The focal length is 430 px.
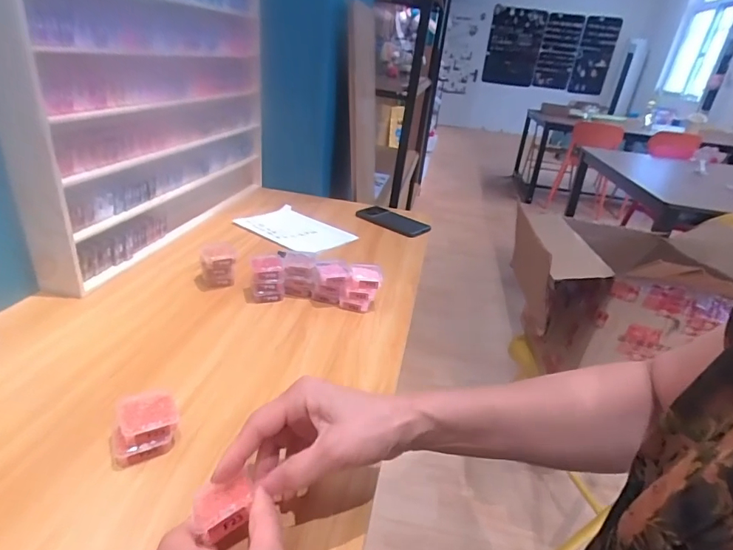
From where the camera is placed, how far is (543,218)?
1069 mm

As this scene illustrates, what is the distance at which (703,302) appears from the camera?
791 millimetres

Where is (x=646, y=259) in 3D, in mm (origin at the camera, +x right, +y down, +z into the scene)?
(689, -39, 1070)

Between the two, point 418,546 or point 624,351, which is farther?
point 418,546

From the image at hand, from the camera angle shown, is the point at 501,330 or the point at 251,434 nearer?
the point at 251,434

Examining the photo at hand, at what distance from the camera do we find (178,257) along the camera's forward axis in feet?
2.312

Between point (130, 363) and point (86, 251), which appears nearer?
point (130, 363)

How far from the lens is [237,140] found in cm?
99.4

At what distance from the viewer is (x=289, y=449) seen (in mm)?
362

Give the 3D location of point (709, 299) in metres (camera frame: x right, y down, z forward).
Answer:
(0.623, 0.044, 0.788)

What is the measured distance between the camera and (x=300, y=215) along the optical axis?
3.036 feet

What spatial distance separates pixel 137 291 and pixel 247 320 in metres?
0.169

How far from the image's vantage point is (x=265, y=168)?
1.212 metres

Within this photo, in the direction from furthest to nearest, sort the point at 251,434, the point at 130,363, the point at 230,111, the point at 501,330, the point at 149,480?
the point at 501,330 → the point at 230,111 → the point at 130,363 → the point at 149,480 → the point at 251,434

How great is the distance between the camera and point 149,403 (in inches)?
15.42

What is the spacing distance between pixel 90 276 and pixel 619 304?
882 millimetres

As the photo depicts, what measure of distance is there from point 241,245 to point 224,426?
45.3 centimetres

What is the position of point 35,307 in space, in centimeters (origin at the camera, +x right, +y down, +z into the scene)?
(-42.9, 4.2, 56.3)

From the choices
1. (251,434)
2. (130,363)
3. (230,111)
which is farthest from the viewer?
(230,111)

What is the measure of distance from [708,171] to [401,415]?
2.307 metres

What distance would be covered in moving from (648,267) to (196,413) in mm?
731

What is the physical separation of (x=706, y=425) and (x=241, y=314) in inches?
19.97

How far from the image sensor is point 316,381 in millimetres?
331
